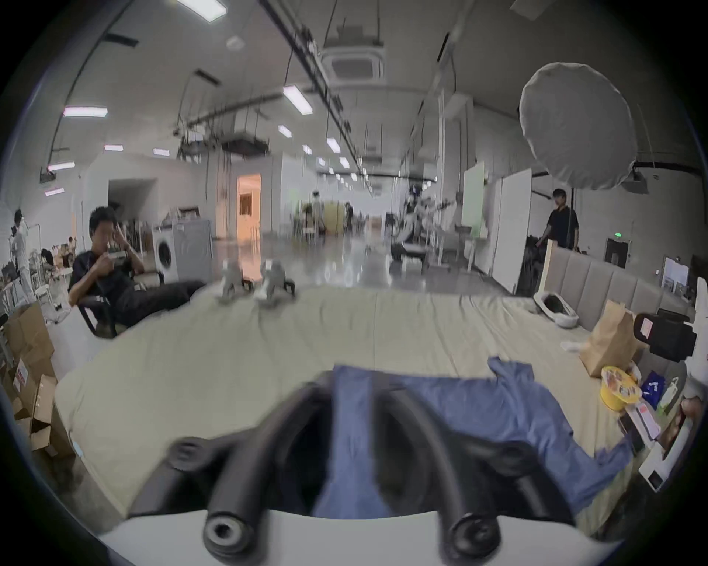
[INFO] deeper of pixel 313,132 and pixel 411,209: pixel 313,132
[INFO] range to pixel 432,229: 3.87 meters
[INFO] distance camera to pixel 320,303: 0.89 meters
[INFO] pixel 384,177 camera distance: 6.60 meters
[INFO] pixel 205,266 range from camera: 2.18 meters
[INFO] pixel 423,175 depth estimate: 6.31 meters
